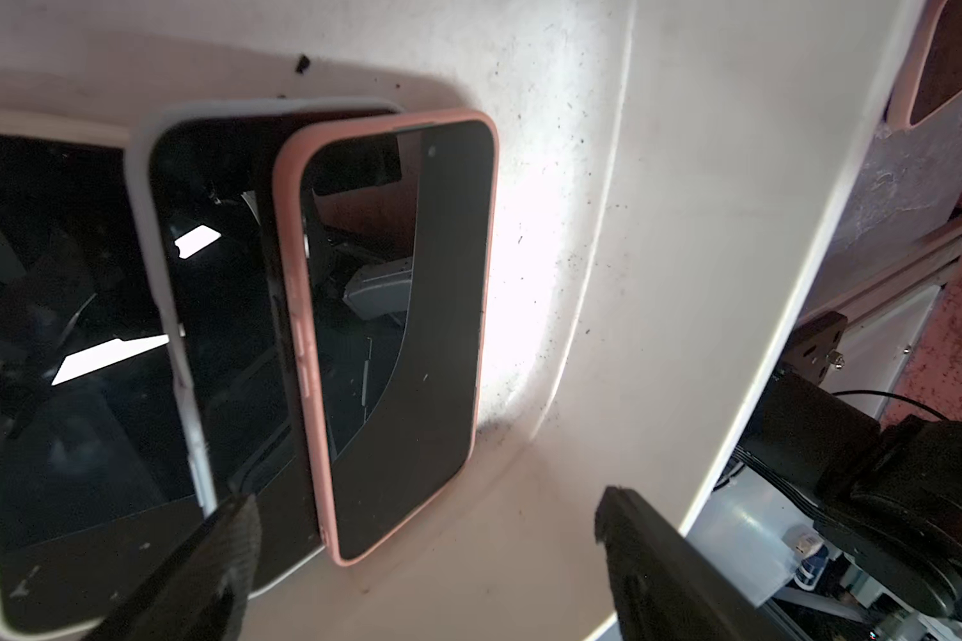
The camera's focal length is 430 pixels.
Is it a move to the right to line the TCP up with the white case at (41, 352)? Reply YES or NO.
NO
Which direction and how far sideways to align the fingertips with the pink case at (400, 321)? Measure in m.
left 0.010
Before grasping the pale case at (220, 299), what lateral and vertical alignment move is needed? Measure in m.
left 0.050, up 0.036
For this image, determine the depth of the pale case at (220, 299). Measure in m. Leave out the unit.
0.103
How far ahead along the tool axis is the white case at (41, 352) from the TCP? Measure in m. Leave out the unit.
0.022
